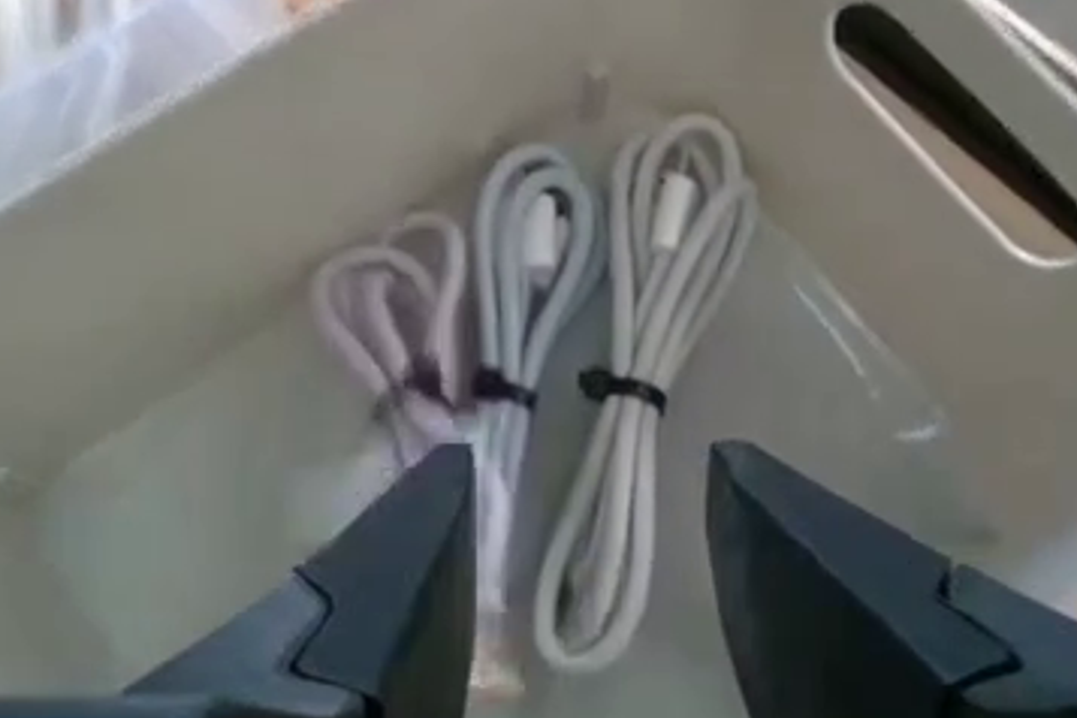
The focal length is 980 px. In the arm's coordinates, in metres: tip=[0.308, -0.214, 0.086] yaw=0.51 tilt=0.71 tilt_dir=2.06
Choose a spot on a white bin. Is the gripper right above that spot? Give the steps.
White bin: at (52, 393)
Spot straight below the gripper: (568, 577)
Gap right in the image ~ -0.091 m
Gap up in the image ~ 0.028 m
Image right, in the arm's axes = (cos(yaw), sin(yaw)) = (cos(0.51), sin(0.51)) = (0.873, 0.488)
Image up, in the arm's axes = (-sin(yaw), cos(yaw)) = (-0.488, 0.873)
Move = gap right * image right + gap up * image up = -0.091 * (0.873, 0.488) + 0.028 * (-0.488, 0.873) = (-0.093, -0.020) m
New position = tip + move = (0.308, -0.214) + (-0.093, -0.020) = (0.215, -0.234) m
Length of the move = sqrt((-0.093)**2 + (-0.020)**2) = 0.095 m
Lined up (within 0.02 m)? 0.095 >= 0.02, so no
